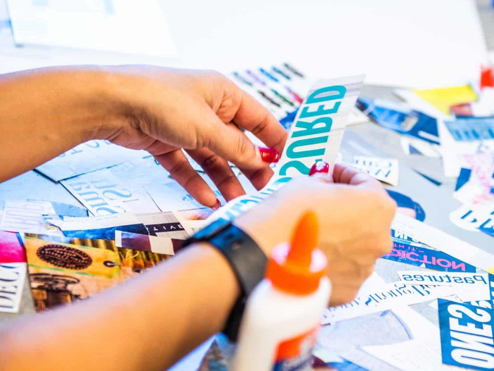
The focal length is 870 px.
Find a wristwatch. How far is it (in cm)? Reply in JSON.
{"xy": [239, 263], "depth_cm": 41.7}
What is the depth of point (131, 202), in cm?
57.0
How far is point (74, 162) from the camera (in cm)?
59.2
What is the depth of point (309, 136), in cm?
55.0
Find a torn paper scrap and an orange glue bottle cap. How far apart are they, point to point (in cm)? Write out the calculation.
Torn paper scrap: pixel (320, 126), depth ≈ 55.3 cm
Orange glue bottle cap: pixel (299, 260), depth ≈ 38.3 cm
Gap across the image ≈ 7.1 cm
Depth gap = 55.3 - 38.3 = 17.0 cm
Total distance = √(gap across the image² + depth gap²) = √(7.1² + 17.0²) = 18.4 cm
